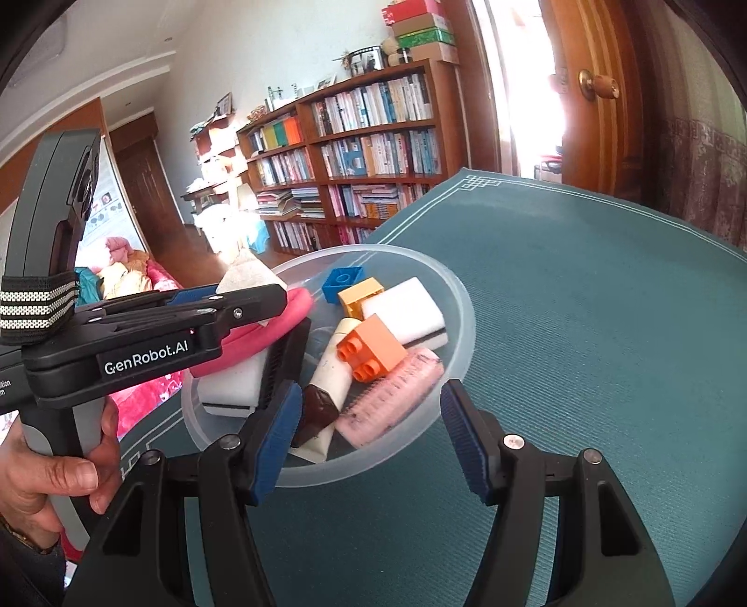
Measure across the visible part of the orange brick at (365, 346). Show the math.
True size ≈ 3.1 cm
Endpoints: (352, 330), (388, 374)
Size in pixels = √((388 − 352)² + (374 − 330)²) = 57 px
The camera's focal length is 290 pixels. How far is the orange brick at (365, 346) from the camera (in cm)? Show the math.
Distance = focal length × true size / size in pixels = 290 × 3.1 / 57 = 15.8 cm
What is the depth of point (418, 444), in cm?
13.7
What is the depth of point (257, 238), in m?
2.15
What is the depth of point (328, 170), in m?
1.40
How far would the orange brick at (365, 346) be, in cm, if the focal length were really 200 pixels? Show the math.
Distance = focal length × true size / size in pixels = 200 × 3.1 / 57 = 10.9 cm
